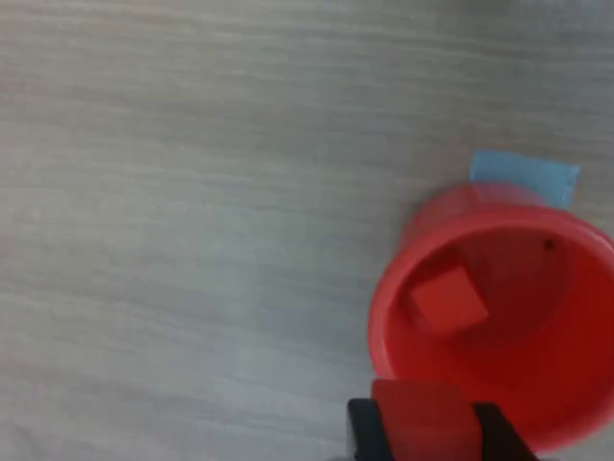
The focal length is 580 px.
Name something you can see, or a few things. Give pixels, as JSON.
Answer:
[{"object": "red cube", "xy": [422, 418]}]

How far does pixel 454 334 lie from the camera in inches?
11.01

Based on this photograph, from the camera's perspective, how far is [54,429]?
1.154ft

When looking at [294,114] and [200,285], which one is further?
[200,285]

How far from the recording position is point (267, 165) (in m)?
0.277

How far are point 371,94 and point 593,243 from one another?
11.3cm

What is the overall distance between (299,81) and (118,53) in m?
0.086

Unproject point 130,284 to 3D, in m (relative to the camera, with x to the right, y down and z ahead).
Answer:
(-0.093, 0.028, 0.311)

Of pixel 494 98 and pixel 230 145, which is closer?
pixel 494 98

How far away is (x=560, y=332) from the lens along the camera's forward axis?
0.256 meters

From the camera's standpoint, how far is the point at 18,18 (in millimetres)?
275

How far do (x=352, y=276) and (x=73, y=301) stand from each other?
153mm

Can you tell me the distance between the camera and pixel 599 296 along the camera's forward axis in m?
0.234

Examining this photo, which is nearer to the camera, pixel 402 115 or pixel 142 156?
pixel 402 115

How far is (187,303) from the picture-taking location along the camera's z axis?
30.9 cm

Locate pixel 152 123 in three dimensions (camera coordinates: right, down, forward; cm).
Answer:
(-7.3, -5.2, 28.1)

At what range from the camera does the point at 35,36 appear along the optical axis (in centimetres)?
27.7

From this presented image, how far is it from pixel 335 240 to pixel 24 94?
16.6 cm
